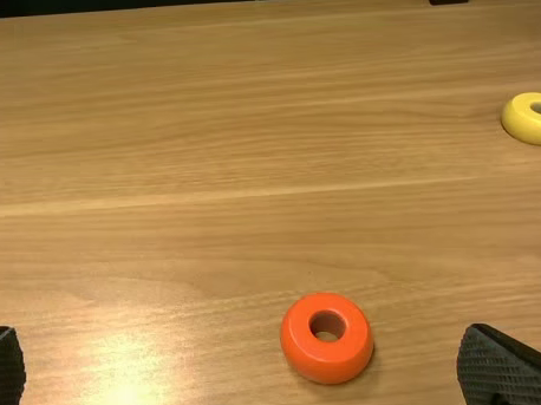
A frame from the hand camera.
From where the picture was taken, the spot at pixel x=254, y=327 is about 0.239 m away.
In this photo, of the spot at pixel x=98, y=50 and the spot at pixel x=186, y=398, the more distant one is the spot at pixel x=98, y=50.
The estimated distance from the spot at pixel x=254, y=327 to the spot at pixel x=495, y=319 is 0.123 m.
